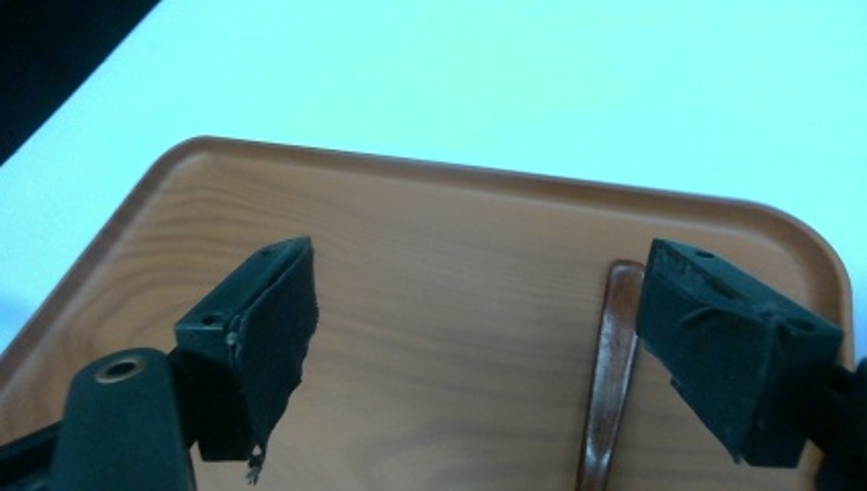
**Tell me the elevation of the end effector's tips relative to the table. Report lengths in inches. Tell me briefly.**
To bring its tips level with the table, the hand must descend 3 inches.

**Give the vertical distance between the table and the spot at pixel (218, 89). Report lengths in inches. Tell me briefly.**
Relative to the table, the height of the spot at pixel (218, 89) is 0 inches.

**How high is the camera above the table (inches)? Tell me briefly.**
The lens's height over the table is 7 inches.

